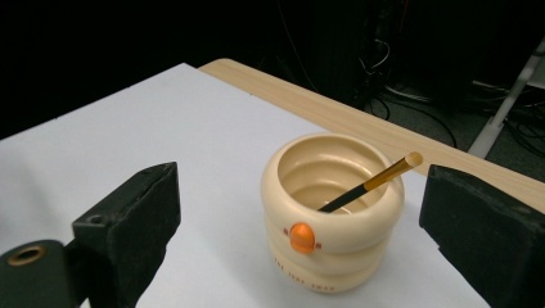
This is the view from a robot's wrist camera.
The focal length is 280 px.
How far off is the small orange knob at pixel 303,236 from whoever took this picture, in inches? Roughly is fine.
7
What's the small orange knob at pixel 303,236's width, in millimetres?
16
